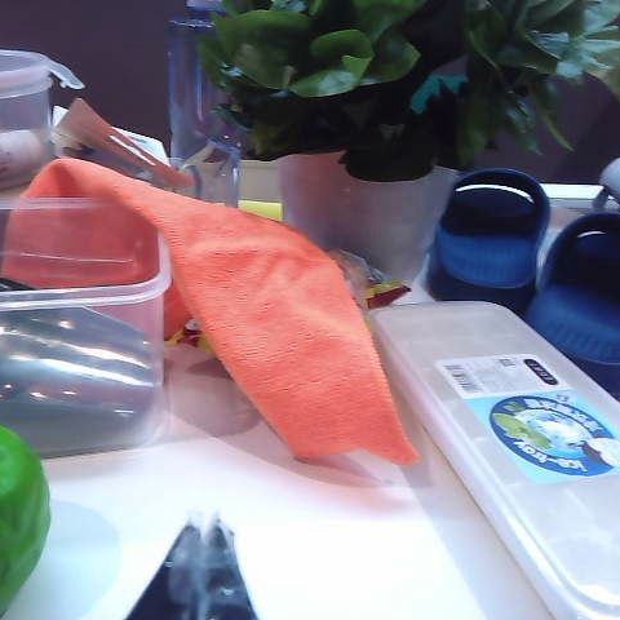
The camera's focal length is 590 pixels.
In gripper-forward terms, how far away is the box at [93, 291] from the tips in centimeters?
Around 18.0 cm forward.
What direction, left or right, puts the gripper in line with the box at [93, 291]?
left
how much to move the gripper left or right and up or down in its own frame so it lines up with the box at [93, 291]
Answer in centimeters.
Move the gripper 7.2 cm left and 5.8 cm down.
